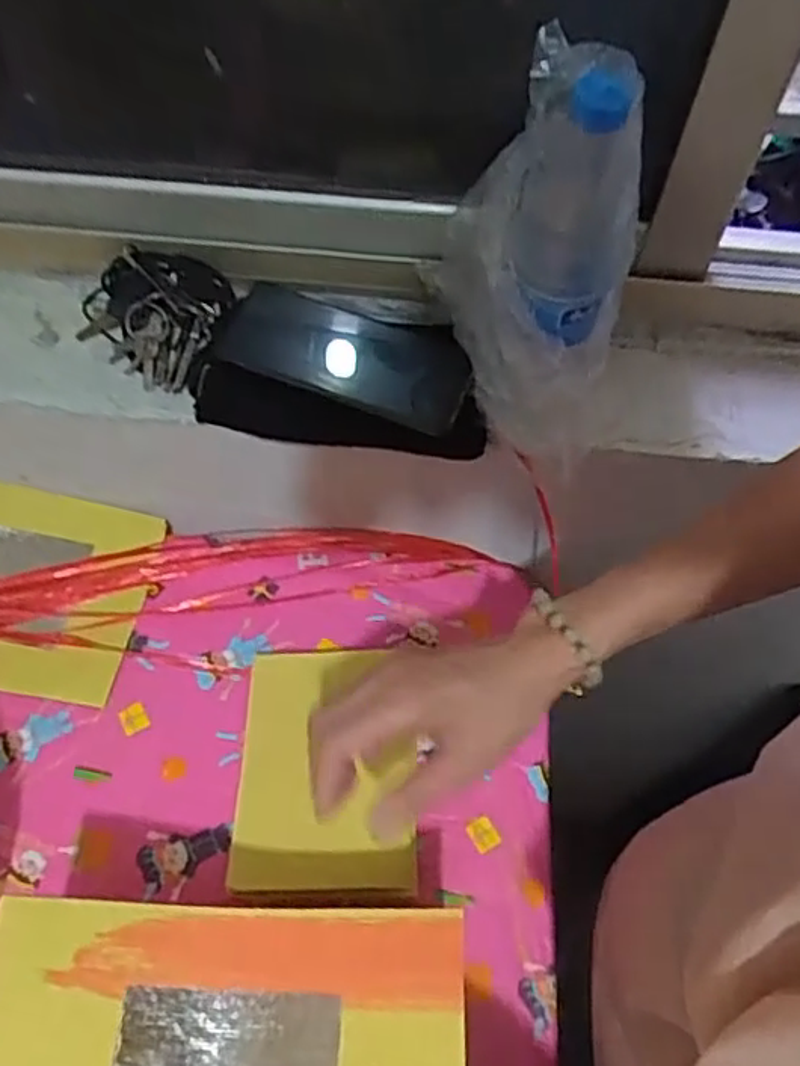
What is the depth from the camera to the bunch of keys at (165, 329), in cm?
60.9
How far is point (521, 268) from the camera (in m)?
0.477
